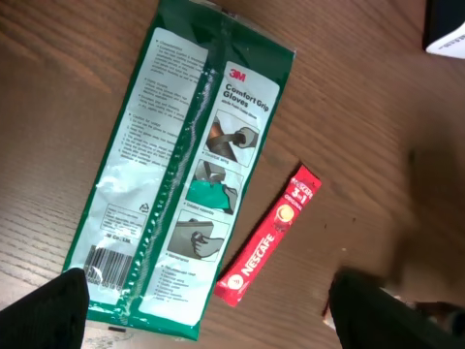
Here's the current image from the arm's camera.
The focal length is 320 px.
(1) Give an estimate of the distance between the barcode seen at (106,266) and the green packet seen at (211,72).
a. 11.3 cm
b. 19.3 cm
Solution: b.
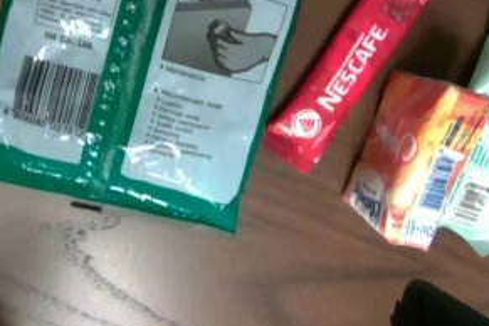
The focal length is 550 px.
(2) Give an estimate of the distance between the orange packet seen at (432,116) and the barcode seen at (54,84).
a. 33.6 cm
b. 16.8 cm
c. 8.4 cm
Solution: b.
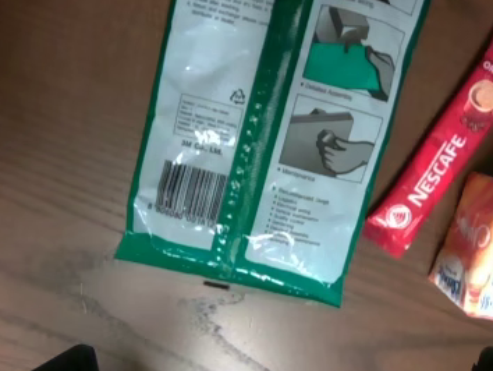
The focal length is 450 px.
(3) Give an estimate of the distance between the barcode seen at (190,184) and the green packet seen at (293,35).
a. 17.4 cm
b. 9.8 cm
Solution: b.
